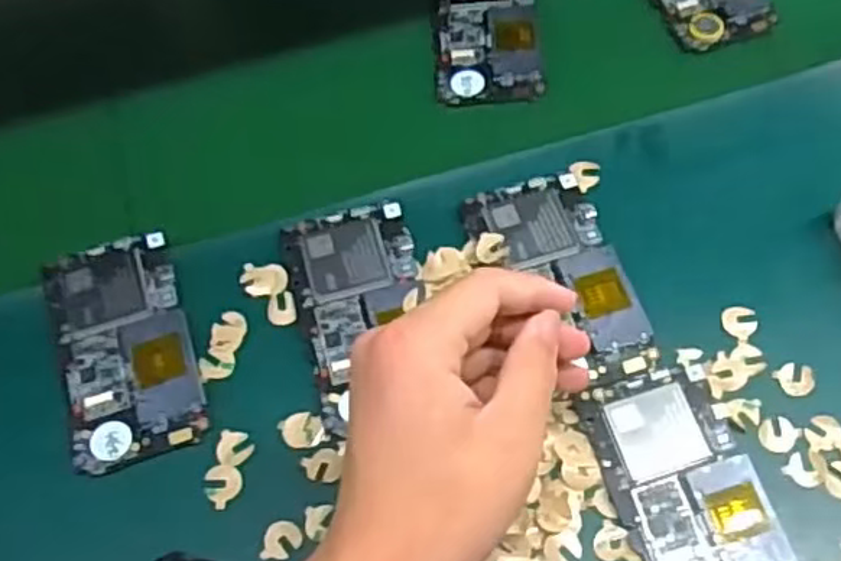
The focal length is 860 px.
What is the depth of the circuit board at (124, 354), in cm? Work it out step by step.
Edge pixels: (93, 247), (146, 459)
Physical size ≈ 11.1 cm
Apparent size = √((146 - 93)² + (459 - 247)²) = 219 px
Distance = focal length · physical size / apparent size = 860 · 11.1 / 219 = 43.6 cm
